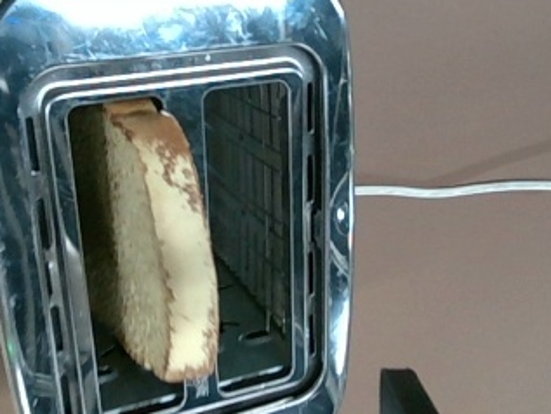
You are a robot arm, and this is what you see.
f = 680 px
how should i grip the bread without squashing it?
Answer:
gently, by its two flat sides
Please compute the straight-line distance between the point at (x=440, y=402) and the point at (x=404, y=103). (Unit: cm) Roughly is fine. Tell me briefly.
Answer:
That's roughly 28 cm.
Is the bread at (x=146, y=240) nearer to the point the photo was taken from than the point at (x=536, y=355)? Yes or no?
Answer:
yes
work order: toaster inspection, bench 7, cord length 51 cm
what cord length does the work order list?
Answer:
51 cm
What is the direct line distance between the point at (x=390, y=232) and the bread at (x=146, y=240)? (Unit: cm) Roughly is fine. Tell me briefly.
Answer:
It's about 33 cm.
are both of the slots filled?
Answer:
no, just one
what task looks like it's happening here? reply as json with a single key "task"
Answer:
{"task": "putting bread in a toaster or taking it out"}
